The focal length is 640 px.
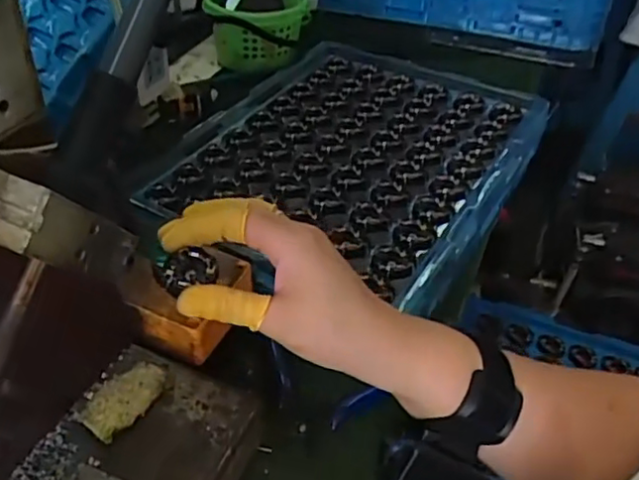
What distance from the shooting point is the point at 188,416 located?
14.06 inches

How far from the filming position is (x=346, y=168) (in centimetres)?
57.6

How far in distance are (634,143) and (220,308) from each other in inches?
53.69

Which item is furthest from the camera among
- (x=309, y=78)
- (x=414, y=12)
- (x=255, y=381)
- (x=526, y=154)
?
(x=414, y=12)

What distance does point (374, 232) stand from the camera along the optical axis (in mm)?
514

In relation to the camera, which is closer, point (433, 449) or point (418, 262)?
point (433, 449)

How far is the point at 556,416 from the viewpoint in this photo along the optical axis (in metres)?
0.39

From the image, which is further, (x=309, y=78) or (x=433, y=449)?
(x=309, y=78)

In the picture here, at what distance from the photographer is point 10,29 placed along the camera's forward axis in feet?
0.61

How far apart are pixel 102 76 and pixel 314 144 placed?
407 millimetres

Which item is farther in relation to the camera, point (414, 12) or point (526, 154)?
point (414, 12)

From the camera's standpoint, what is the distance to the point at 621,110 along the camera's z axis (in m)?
1.47

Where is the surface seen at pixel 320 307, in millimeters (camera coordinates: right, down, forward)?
(0, 37, 349)

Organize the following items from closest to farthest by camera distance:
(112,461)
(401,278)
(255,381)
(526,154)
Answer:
(112,461), (255,381), (401,278), (526,154)

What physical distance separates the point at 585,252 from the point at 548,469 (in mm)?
586

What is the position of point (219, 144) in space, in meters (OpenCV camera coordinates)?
(-0.096, -0.092, 0.605)

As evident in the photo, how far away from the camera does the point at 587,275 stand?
91.2 centimetres

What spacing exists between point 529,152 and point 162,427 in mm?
449

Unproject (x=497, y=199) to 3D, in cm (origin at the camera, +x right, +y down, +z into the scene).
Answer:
(15.6, -3.6, 57.4)

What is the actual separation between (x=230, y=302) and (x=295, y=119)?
337mm

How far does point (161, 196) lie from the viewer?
1.739 ft

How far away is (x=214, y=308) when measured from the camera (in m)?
0.34

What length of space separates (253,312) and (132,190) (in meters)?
0.24
